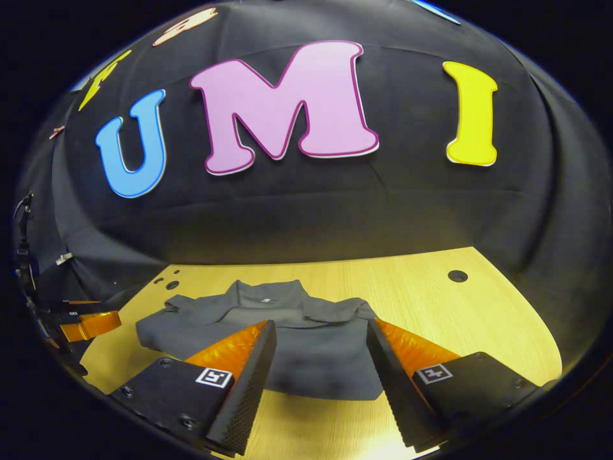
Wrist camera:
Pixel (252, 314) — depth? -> About 41.5 cm.
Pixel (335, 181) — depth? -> About 41.0 cm.
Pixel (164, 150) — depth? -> About 37.9 cm.
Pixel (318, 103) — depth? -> About 31.1 cm.
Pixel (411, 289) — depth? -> About 40.2 cm.
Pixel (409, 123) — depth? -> About 31.2 cm.
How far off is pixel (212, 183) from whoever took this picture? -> About 43.1 cm.
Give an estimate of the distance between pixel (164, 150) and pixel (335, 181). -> About 41.9 cm.
